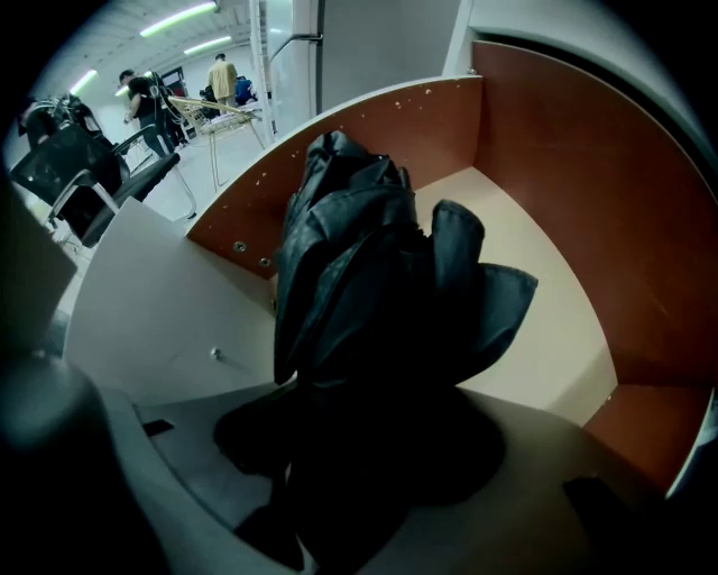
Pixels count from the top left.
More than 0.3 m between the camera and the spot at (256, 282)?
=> Nope
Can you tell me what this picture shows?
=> A close-up wide-angle view shows a bunched black fabric item in front of an open compartment with reddish-brown panels, with people and chairs in a bright room behind.
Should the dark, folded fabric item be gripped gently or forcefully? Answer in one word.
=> Gently
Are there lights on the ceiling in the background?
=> Yes, long bright ones
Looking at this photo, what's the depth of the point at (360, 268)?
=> ~0.079 m
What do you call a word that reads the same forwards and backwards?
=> A palindrome
